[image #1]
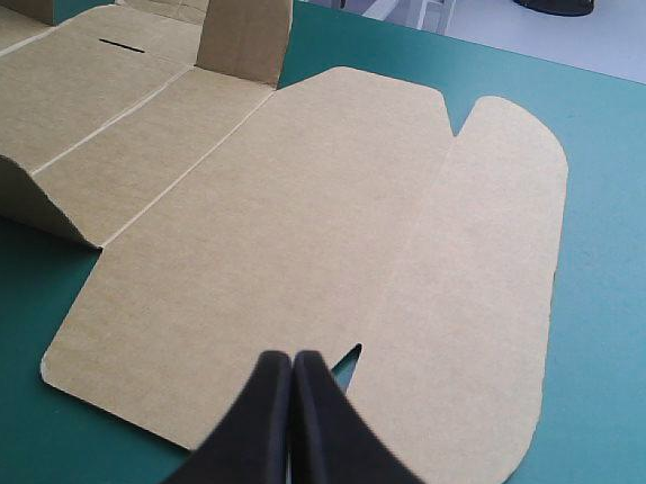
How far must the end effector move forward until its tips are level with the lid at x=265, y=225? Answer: 28.3cm
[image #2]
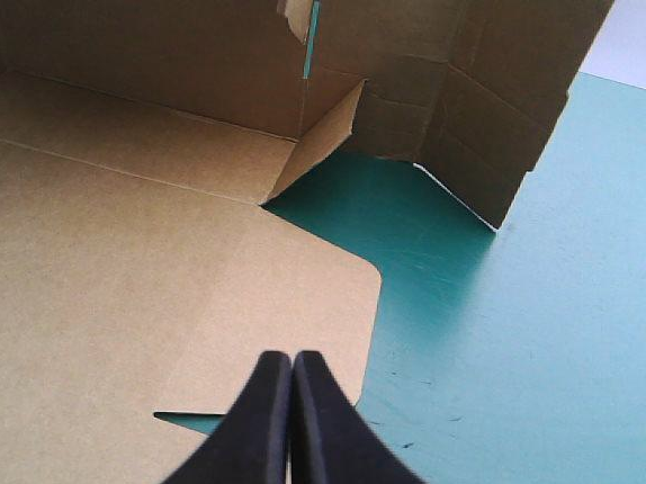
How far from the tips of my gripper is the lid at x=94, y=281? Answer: 25.2cm
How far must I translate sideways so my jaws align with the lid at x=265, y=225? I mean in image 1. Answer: left 1.7cm
